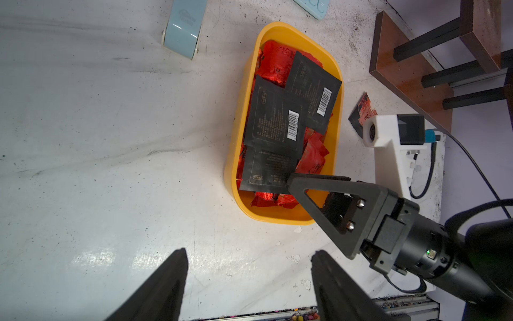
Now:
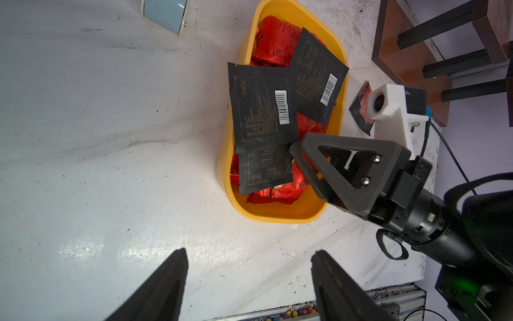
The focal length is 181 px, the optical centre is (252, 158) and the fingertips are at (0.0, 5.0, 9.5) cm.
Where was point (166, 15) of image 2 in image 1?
[181, 43]
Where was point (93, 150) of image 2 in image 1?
[119, 158]
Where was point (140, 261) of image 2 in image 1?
[156, 258]
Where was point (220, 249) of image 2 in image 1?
[227, 250]
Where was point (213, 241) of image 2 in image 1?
[221, 242]
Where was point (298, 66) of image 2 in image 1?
[294, 82]
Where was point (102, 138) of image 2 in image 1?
[127, 148]
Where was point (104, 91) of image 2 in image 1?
[129, 108]
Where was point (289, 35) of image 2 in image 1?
[287, 56]
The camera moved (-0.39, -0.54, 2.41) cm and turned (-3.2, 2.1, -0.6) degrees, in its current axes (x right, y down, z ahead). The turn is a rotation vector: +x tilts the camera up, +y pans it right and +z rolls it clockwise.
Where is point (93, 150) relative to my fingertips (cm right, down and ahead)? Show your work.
Same point in image 1: (119, 158)
Lens distortion: small
With the camera's turn undone = (119, 158) rotated by (3.2, -2.1, 0.6) degrees = (108, 146)
Shift in x = 108 - 93 = 15 px
Pixels from centre = 108 - 252 = -144 px
Depth = (focal length * move right - pixels from centre * move ahead) / shift = (181 * (-0.39) - (-144) * 2.41) / 15 = (-70.59 - (-347.04)) / 15 = 276.45 / 15 = 18.4 cm
Right of the camera = (x - centre x) * depth / focal length = (93 - 252) * 18.4 / 181 = -16.2 cm
Down from the camera = (y - centre y) * depth / focal length = (150 - 158) * 18.4 / 181 = -0.8 cm
Offset = (right, down, depth) - fingertips = (-16.2, -0.8, 18.4) - (0.0, 5.0, 9.5) = (-16.2, -5.8, 8.9) cm
Between the fingers? no
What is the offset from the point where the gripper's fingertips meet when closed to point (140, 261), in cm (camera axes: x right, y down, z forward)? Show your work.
Same point in image 1: (156, 258)
Lens distortion: small
With the camera's turn undone = (156, 258) rotated by (3.2, -2.1, 0.6) degrees = (149, 246)
Shift in y = 246 - 261 = -15 px
Pixels from centre = 246 - 158 = 88 px
Depth = (focal length * move down - pixels from centre * move ahead) / shift = (181 * (-0.54) - 88 * 2.41) / (-15) = (-97.74 - 212.08) / (-15) = -309.82 / (-15) = 20.7 cm
Right of the camera ~ -12.8 cm
Down from the camera ~ 11.1 cm
Offset = (right, down, depth) - fingertips = (-12.8, 11.1, 20.7) - (0.0, 5.0, 9.5) = (-12.8, 6.1, 11.2) cm
Between the fingers? no
